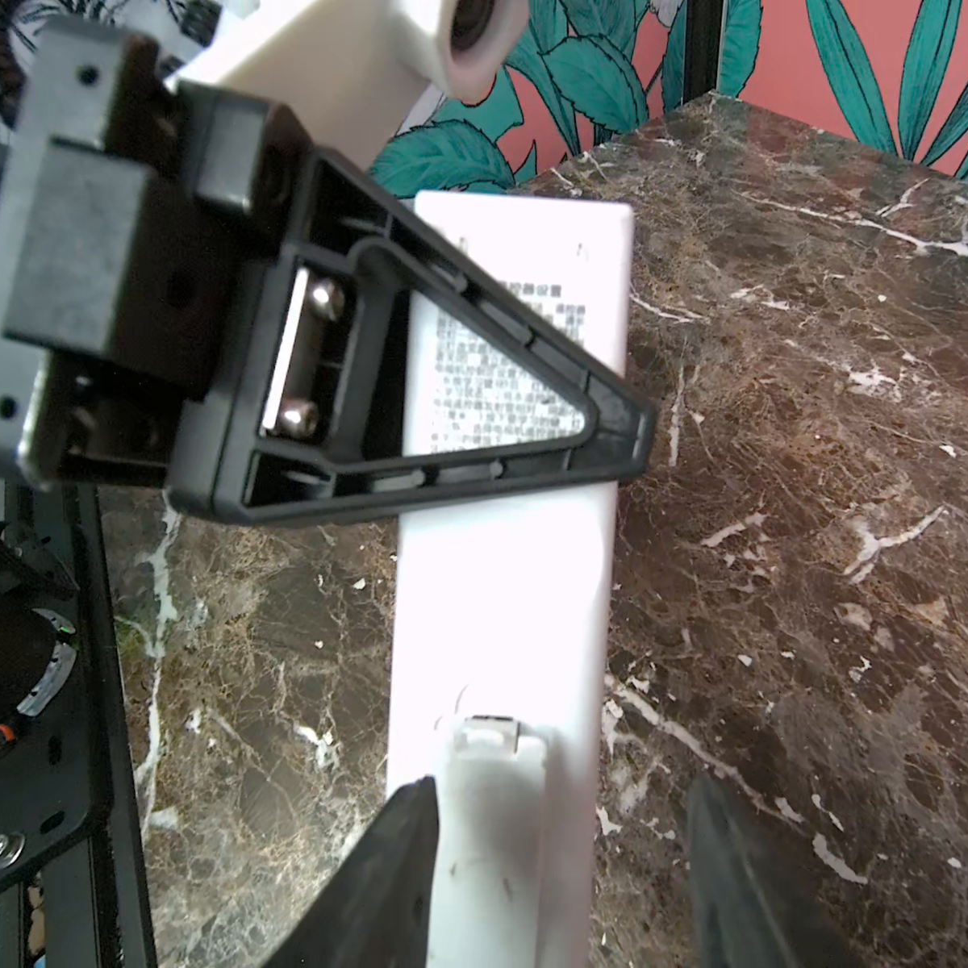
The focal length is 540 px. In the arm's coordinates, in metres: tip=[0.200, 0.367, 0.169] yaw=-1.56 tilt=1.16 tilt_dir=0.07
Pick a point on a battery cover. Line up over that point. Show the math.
Battery cover: pixel (495, 806)
Where the gripper would land: (569, 844)
Gap right in the picture ≈ -0.014 m
Gap up in the picture ≈ 0.005 m
Picture right, in the arm's axes = (cos(yaw), sin(yaw)) = (cos(-1.56), sin(-1.56)) = (0.011, -1.000)
Picture up, in the arm's axes = (-sin(yaw), cos(yaw)) = (1.000, 0.011)
Move = gap right × picture right + gap up × picture up = -0.014 × (0.011, -1.000) + 0.005 × (1.000, 0.011) = (0.005, 0.014) m
Target = tip + move = (0.200, 0.367) + (0.005, 0.014) = (0.205, 0.381) m
Length of the move = √(0.005² + 0.014²) = 0.015 m
Lined up before moving (within 0.02 m)? 0.015 < 0.02, so yes
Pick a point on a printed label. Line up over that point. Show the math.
Printed label: pixel (502, 369)
Where the gripper would land: (569, 844)
Gap right in the picture ≈ -0.006 m
Gap up in the picture ≈ 0.074 m
Picture right, in the arm's axes = (cos(yaw), sin(yaw)) = (cos(-1.56), sin(-1.56)) = (0.011, -1.000)
Picture up, in the arm's axes = (-sin(yaw), cos(yaw)) = (1.000, 0.011)
Move = gap right × picture right + gap up × picture up = -0.006 × (0.011, -1.000) + 0.074 × (1.000, 0.011) = (0.074, 0.007) m
Target = tip + move = (0.200, 0.367) + (0.074, 0.007) = (0.274, 0.374) m
Length of the move = √(0.074² + 0.007²) = 0.074 m
Lined up before moving (within 0.02 m)? 0.074 ≥ 0.02, so no
